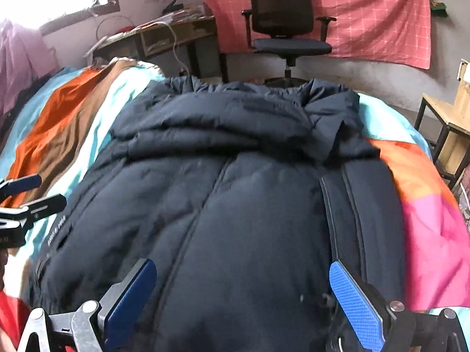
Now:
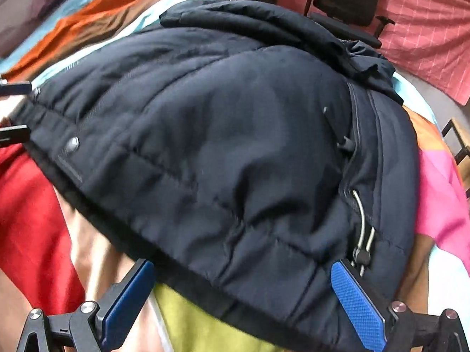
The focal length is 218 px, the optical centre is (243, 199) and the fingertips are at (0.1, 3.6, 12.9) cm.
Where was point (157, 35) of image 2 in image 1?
[117, 197]
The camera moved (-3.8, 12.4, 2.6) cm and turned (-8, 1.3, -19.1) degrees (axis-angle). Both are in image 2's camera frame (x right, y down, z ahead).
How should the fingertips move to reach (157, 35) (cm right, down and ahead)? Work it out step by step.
In image 1: (117, 197)
Lens distortion: too large to triangulate
Depth ≈ 19.5 cm
Right of the camera ≈ -10.5 cm
Down from the camera ≈ -20.2 cm
Offset = (right, down, depth) − fingertips = (-10.5, -20.2, 19.5) − (0.1, 3.6, 12.9) = (-10.6, -23.8, 6.6) cm
Would closing now pinch that exact spot? no
